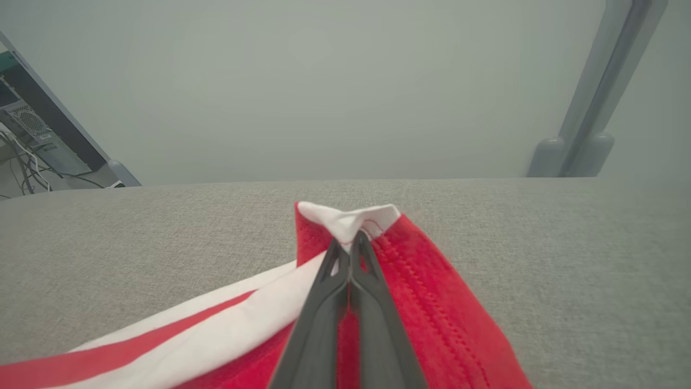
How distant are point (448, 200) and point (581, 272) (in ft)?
0.26

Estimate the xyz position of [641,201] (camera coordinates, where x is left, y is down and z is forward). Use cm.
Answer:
(-17.1, -0.9, 14.6)

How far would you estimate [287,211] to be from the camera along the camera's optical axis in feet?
0.63

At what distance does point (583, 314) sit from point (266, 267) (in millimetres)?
154

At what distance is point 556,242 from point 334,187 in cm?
14.1

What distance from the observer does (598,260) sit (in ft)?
0.41

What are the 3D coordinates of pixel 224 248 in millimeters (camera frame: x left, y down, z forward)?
(79, 21, 174)

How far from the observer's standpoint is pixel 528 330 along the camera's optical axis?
0.11 metres

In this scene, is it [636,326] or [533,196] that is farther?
[533,196]

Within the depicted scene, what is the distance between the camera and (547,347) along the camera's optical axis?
102 mm

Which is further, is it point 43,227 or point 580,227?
point 43,227

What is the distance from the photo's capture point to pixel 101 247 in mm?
201

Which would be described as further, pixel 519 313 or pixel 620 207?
pixel 620 207

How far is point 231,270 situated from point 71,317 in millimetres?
102

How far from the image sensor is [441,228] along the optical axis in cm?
15.5

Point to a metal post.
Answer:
(588, 124)

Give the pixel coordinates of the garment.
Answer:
(432,281)

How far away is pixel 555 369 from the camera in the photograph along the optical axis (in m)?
0.10

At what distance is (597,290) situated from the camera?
0.11 metres
